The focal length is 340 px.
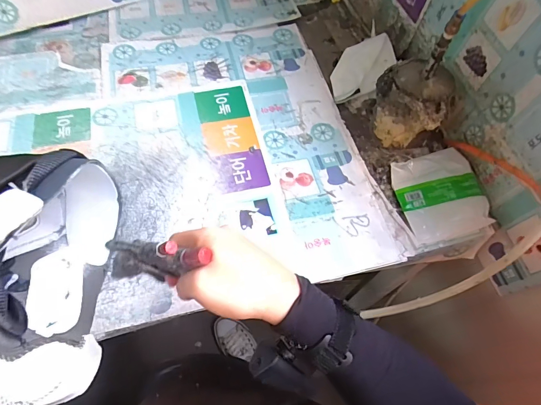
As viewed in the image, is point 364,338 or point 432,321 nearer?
point 364,338

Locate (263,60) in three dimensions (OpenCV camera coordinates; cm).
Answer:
(-1.4, -27.5, 66.0)

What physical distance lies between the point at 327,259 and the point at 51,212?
36.6 cm

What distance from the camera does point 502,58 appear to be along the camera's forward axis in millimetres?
460

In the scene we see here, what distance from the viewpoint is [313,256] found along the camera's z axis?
18.46 inches

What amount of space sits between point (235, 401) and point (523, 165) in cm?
56.5

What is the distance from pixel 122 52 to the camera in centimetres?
65.0

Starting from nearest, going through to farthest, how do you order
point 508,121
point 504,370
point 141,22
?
1. point 508,121
2. point 504,370
3. point 141,22

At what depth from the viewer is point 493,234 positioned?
1.729ft

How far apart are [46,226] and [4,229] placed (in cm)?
21.2

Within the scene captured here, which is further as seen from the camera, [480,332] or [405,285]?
[405,285]

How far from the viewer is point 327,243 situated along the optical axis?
1.572 feet

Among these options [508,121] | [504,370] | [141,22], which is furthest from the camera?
[141,22]

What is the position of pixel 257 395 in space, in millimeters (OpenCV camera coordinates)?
(-22, 322, 568)

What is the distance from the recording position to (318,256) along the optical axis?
0.469 metres

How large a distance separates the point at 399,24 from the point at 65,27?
661mm

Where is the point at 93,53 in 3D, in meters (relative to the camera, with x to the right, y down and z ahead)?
(-0.336, -0.285, 0.651)

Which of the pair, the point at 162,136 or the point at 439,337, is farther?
the point at 439,337

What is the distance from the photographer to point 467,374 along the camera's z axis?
27.79 inches

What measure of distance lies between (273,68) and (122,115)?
0.287 metres

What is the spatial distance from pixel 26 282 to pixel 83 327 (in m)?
0.083

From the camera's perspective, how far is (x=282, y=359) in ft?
1.019

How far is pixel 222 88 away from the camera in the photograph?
2.013 feet
